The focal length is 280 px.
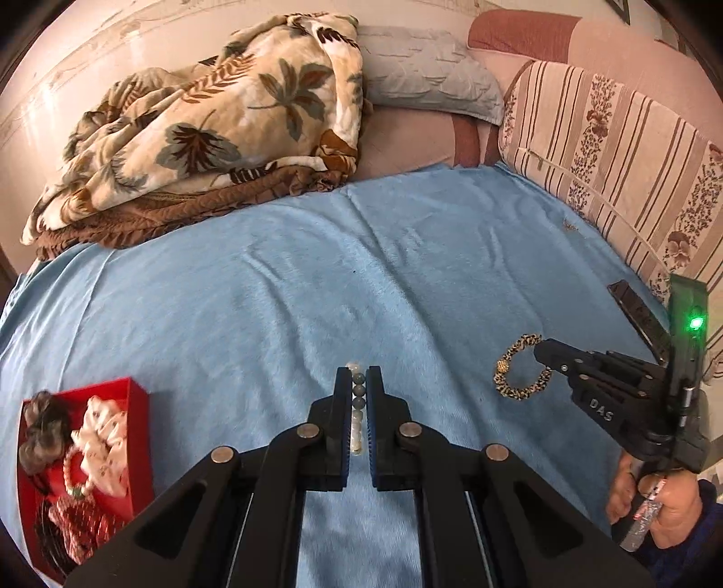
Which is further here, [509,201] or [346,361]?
[509,201]

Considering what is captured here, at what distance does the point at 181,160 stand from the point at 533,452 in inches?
23.09

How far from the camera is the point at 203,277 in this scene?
326mm

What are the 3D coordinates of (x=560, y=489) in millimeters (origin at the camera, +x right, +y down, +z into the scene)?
(172, 159, 148)

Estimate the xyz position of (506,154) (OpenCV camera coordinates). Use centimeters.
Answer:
(36.9, -37.1, 55.0)

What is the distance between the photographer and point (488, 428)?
0.200m

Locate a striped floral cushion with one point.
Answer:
(610, 149)

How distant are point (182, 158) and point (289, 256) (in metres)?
0.260

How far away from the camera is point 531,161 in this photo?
0.488 m

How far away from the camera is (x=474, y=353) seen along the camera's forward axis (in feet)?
0.833

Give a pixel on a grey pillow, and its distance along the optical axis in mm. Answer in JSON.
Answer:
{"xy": [420, 77], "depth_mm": 407}

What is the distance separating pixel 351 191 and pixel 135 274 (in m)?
0.403

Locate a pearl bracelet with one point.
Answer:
(357, 407)

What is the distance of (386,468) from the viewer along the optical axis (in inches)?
2.64

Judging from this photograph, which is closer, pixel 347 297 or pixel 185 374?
pixel 185 374

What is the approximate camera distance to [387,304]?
0.297 meters

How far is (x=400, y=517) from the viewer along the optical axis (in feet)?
0.504

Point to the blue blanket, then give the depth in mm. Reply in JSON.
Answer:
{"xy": [280, 290], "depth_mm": 311}

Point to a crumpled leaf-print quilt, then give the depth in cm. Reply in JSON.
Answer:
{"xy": [204, 136], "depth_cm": 33.3}

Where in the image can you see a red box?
(136, 434)

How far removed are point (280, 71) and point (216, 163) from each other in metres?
0.192

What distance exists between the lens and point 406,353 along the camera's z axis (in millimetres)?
257

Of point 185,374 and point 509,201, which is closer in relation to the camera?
point 185,374
